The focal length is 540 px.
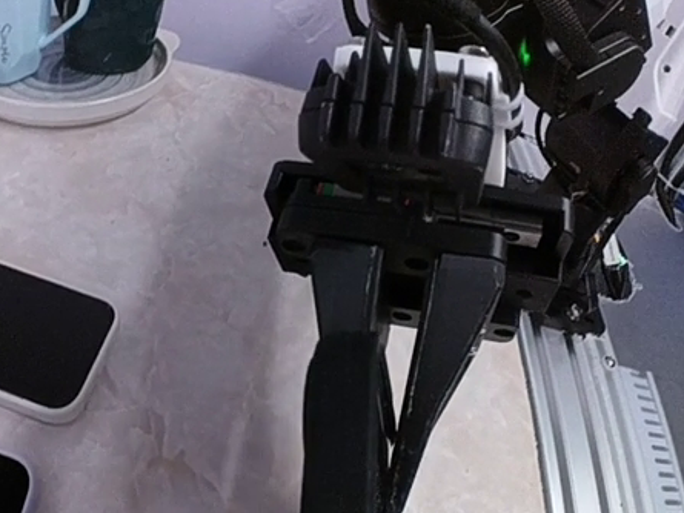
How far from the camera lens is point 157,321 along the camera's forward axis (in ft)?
0.923

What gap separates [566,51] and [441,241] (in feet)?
0.362

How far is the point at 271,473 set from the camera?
24.1 cm

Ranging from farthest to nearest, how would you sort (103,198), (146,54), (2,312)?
1. (146,54)
2. (103,198)
3. (2,312)

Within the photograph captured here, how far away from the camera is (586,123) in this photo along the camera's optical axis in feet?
1.203

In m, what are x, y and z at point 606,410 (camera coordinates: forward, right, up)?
(0.335, 0.184, -0.104)

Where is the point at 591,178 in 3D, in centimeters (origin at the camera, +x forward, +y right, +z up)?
(37.7, 18.6, 6.0)

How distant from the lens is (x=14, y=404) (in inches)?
8.32

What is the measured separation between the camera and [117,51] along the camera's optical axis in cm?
41.1

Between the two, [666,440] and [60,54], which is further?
[60,54]

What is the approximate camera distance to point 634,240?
527 millimetres

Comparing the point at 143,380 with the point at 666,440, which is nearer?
the point at 143,380

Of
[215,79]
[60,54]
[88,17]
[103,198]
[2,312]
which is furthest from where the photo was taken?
[215,79]

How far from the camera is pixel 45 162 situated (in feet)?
1.119

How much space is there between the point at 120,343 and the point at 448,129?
0.720 feet

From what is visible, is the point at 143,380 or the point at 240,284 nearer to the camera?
the point at 143,380

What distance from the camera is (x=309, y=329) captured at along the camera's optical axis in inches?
12.28

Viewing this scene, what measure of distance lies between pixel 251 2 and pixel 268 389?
0.431 metres

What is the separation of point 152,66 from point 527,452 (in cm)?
42.9

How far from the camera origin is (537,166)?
558 mm

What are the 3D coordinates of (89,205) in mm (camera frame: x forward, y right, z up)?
(325, -162, 35)

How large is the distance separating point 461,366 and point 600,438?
239mm

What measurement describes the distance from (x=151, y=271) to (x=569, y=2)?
261 mm
